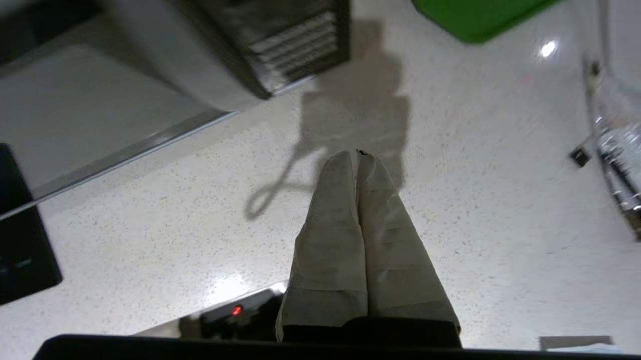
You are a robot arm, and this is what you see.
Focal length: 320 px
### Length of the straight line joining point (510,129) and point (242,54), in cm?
31 centimetres

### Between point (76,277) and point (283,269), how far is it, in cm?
29 centimetres

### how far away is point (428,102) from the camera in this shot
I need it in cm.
37 centimetres

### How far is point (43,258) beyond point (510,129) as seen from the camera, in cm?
6 centimetres

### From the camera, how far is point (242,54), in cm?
23 centimetres

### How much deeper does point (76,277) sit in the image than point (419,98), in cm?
6 centimetres

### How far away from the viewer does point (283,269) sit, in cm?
40 centimetres

